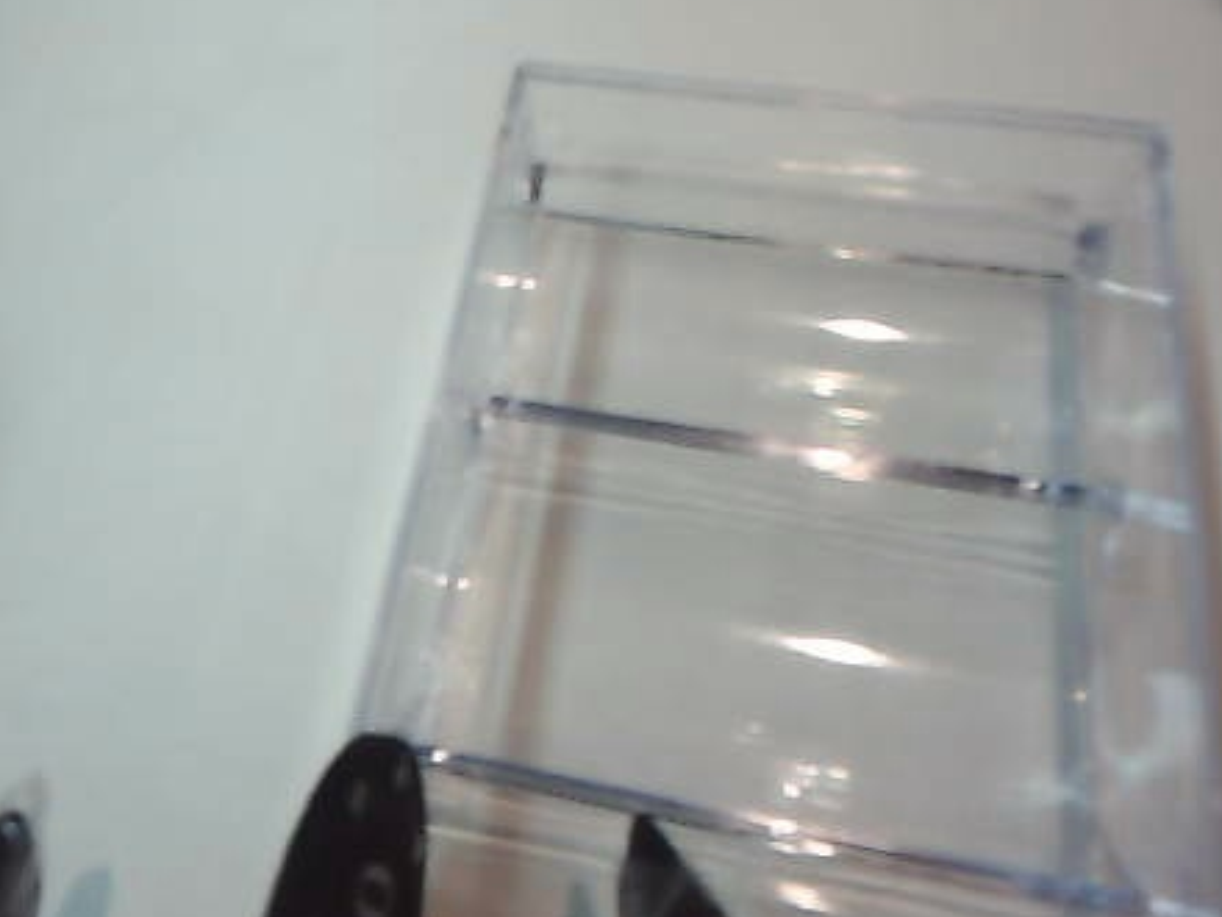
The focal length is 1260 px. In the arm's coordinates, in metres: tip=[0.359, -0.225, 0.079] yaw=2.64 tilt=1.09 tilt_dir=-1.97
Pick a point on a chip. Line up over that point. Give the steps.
Chip: pixel (351, 896)
Where the gripper would land: (335, 877)
Gap right in the image ≈ 0.000 m
Gap up in the image ≈ 0.000 m
Image right, in the arm's axes = (cos(yaw), sin(yaw)) = (cos(2.64), sin(2.64)) = (-0.877, 0.481)
Image up, in the arm's axes = (-sin(yaw), cos(yaw)) = (-0.481, -0.877)
Move = gap right × image right + gap up × image up = 0.000 × (-0.877, 0.481) + 0.000 × (-0.481, -0.877) = (0.000, 0.000) m
Target = tip + move = (0.359, -0.225) + (0.000, 0.000) = (0.359, -0.225) m
Length of the move = √(0.000² + 0.000²) = 0.000 m
Lined up to begin with (within 0.02 m)? 0.000 < 0.02, so yes
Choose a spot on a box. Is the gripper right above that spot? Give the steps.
Box: pixel (837, 523)
Where the gripper would land: (335, 877)
Gap right in the image ≈ 0.047 m
Gap up in the image ≈ 0.047 m
Image right, in the arm's axes = (cos(yaw), sin(yaw)) = (cos(2.64), sin(2.64)) = (-0.877, 0.481)
Image up, in the arm's axes = (-sin(yaw), cos(yaw)) = (-0.481, -0.877)
Move = gap right × image right + gap up × image up = 0.047 × (-0.877, 0.481) + 0.047 × (-0.481, -0.877) = (-0.064, -0.019) m
Target = tip + move = (0.359, -0.225) + (-0.064, -0.019) = (0.295, -0.244) m
Length of the move = √((-0.064)² + (-0.019)²) = 0.067 m
Lined up (within 0.02 m)? 0.067 ≥ 0.02, so no
